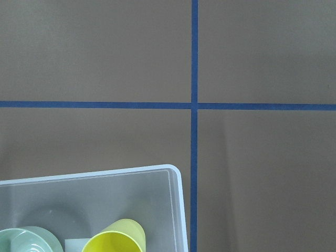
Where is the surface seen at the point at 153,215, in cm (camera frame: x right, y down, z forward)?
(-2.2, 13.2, 36.4)

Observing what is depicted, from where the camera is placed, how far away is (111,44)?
1.259 feet

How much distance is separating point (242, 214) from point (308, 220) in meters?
0.098

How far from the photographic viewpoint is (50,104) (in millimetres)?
379

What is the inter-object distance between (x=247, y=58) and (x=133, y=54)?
17.6 centimetres

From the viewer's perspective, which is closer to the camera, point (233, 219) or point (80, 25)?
point (233, 219)

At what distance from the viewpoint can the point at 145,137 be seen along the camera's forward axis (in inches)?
14.69

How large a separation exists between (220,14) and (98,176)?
0.312 meters

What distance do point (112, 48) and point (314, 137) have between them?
1.107ft

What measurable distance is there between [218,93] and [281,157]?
13.6 cm

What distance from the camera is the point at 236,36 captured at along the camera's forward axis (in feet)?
1.250

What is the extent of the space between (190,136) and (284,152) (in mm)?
144

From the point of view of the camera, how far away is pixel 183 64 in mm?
380

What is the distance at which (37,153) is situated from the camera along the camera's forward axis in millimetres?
375

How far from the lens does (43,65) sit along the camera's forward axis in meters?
0.383

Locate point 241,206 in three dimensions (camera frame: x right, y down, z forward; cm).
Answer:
(10.9, 11.8, 36.3)

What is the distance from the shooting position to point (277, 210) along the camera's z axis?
362 millimetres

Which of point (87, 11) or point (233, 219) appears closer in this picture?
point (233, 219)

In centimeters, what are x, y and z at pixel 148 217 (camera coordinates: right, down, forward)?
(-2.9, 13.4, 36.4)

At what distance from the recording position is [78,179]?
0.370 m
